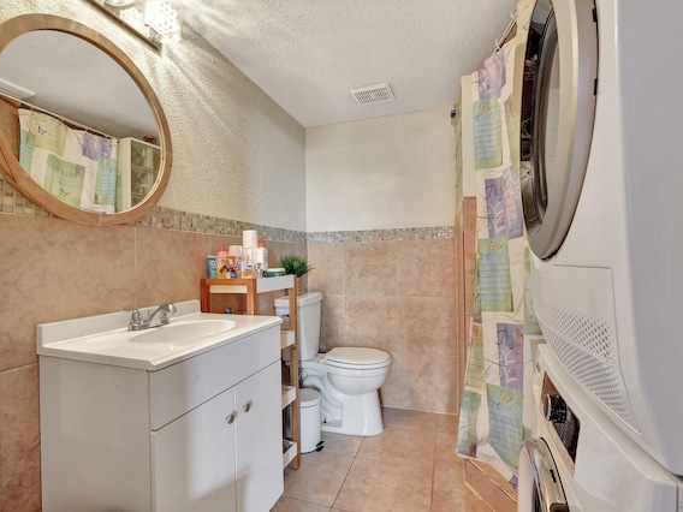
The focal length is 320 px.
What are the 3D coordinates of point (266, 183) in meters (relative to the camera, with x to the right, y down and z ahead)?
(-0.50, -0.48, 2.06)

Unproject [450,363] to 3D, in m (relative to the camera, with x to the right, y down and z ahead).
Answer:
(0.77, 0.77, 2.30)

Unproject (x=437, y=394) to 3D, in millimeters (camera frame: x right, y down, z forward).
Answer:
(690, 1013, 2337)

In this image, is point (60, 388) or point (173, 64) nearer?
point (60, 388)

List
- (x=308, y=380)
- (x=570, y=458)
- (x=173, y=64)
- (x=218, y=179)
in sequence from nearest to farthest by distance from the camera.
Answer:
1. (x=570, y=458)
2. (x=173, y=64)
3. (x=218, y=179)
4. (x=308, y=380)

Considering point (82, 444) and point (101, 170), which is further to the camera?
point (101, 170)

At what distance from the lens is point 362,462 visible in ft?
5.78

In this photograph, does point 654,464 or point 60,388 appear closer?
point 654,464

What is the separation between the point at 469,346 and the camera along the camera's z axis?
1600mm

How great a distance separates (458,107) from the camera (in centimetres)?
212

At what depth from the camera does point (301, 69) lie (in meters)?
1.84

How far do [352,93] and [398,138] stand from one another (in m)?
0.53

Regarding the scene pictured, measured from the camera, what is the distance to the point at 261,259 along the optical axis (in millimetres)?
1559

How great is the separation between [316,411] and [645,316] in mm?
1815

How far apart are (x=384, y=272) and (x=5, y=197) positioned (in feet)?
6.82

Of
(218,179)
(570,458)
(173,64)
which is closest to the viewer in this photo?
(570,458)

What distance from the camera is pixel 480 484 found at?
153 centimetres

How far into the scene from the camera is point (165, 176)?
126cm

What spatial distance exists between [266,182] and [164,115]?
82cm

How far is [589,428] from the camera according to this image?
46cm

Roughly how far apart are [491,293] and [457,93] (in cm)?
147

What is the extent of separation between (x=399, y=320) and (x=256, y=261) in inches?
51.1

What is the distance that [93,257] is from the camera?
1017mm
